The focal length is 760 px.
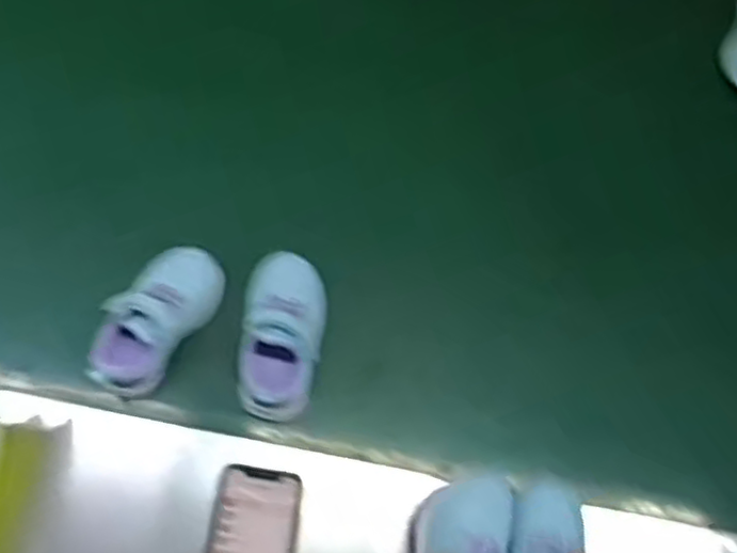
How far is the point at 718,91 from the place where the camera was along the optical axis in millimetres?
925

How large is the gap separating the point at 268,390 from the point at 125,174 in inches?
10.80

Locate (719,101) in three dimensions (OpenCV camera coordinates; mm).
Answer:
(398, -197, 943)

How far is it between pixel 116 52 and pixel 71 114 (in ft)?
0.270

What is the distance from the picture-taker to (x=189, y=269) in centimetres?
70.8

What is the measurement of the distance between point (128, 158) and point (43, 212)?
0.115 m

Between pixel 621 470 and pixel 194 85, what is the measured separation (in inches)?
25.02

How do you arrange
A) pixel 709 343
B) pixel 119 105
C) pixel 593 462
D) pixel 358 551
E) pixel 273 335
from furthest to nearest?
pixel 358 551
pixel 593 462
pixel 709 343
pixel 119 105
pixel 273 335

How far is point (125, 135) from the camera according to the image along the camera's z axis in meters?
0.757

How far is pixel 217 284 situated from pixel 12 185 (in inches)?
10.29

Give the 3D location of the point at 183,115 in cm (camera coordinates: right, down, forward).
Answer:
(-18.0, -15.5, 73.7)

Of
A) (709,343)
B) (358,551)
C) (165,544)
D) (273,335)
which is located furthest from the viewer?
(165,544)

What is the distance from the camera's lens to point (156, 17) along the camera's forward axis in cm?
71.3

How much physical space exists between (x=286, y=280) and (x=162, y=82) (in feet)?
0.741

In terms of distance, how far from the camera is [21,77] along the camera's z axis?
29.97 inches

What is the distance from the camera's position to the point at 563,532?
0.623 meters

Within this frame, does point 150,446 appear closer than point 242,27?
No

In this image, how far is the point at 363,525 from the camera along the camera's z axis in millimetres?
1071

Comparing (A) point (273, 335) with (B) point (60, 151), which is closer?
(A) point (273, 335)

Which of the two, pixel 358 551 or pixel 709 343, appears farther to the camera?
pixel 358 551

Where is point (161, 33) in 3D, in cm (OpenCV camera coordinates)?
(-19.5, -22.7, 71.6)

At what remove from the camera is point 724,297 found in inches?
30.96

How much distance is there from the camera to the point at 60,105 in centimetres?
76.4
